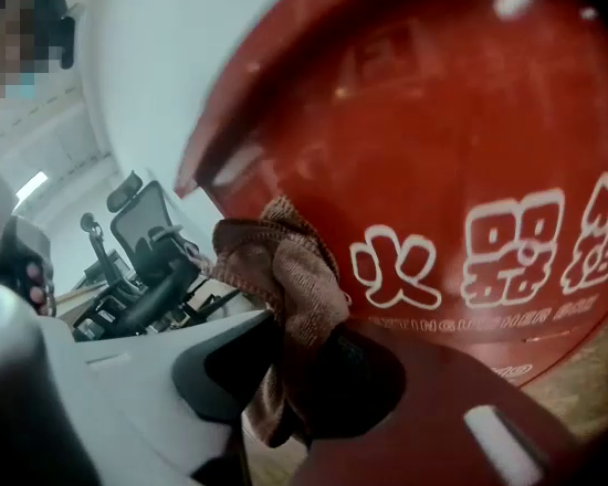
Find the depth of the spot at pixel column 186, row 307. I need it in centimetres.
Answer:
76.8
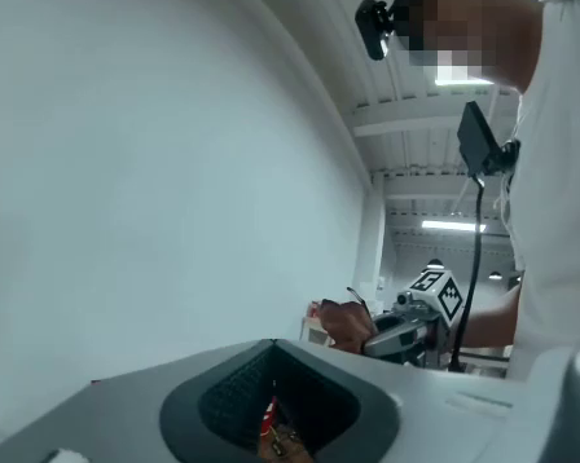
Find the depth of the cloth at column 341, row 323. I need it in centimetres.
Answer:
26.1
